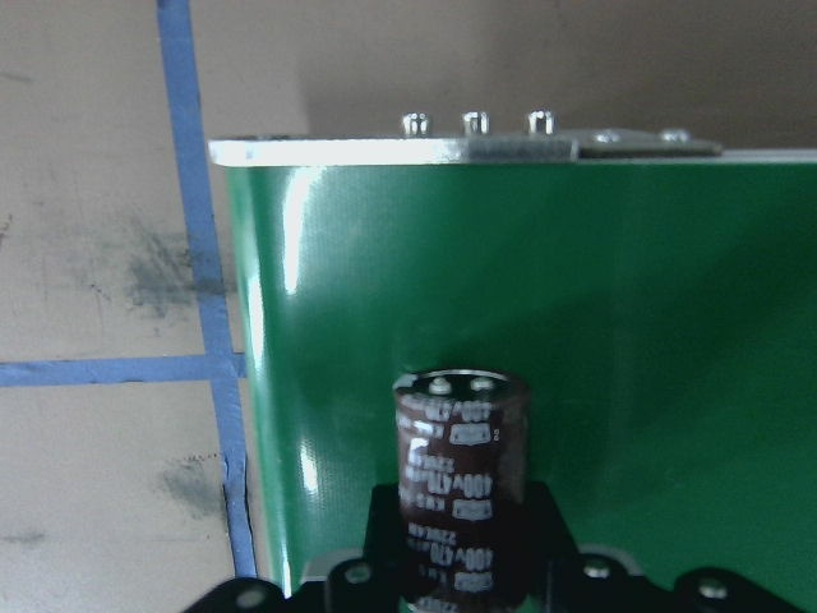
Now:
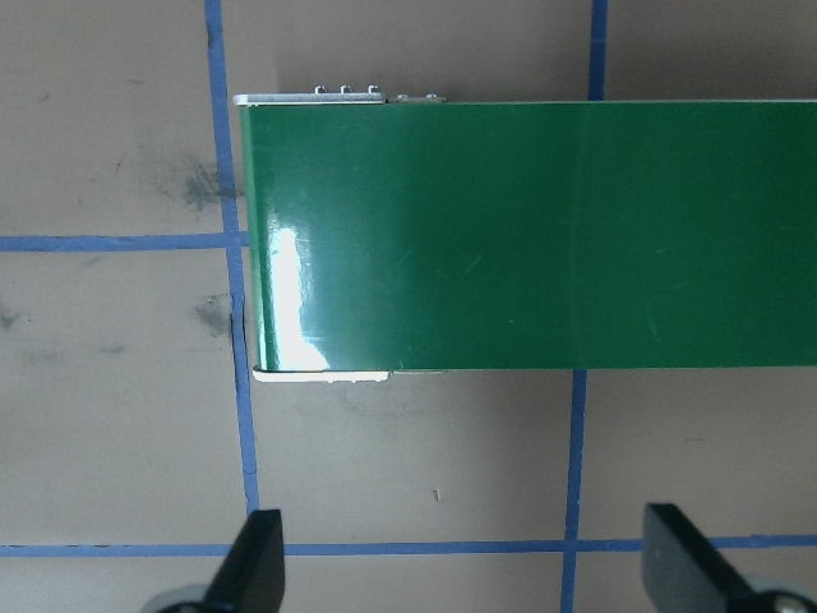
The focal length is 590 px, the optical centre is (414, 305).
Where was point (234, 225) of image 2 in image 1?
[224, 342]
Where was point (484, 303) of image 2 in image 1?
[737, 554]
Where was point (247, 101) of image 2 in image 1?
[240, 156]
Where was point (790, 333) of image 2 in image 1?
out of view
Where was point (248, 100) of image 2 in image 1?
[243, 153]
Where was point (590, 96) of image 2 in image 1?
out of view
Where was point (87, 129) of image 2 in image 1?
out of view
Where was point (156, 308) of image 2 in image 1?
[94, 476]
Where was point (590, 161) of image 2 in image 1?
out of view
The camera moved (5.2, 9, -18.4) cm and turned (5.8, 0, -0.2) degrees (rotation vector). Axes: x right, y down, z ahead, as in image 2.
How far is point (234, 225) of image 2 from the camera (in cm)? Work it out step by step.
Same point in image 1: (224, 342)
Lens distortion: small
Corrected for the turn = (224, 342) rotated by (-5.8, 0, 0.2) degrees = (222, 402)
Parallax in y = 402 − 225 = 177 px
Pixels from centre = 402 − 305 = 97 px
Depth = (focal length × move down − pixels from centre × move ahead) ÷ parallax = (590 × 9 − 97 × (-18.4)) ÷ 177 = (5310 − (-1784.8)) ÷ 177 = 7094.8 ÷ 177 = 40.1 cm
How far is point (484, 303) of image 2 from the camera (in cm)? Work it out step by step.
Same point in image 1: (737, 554)
Lens distortion: small
Corrected for the turn = (737, 554) rotated by (-5.8, 0, 0.2) degrees = (752, 629)
Parallax in y = 629 − 303 = 326 px
Pixels from centre = 629 − 305 = 324 px
Depth = (focal length × move down − pixels from centre × move ahead) ÷ parallax = (590 × 9 − 324 × (-18.4)) ÷ 326 = (5310 − (-5961.6)) ÷ 326 = 11271.6 ÷ 326 = 34.6 cm
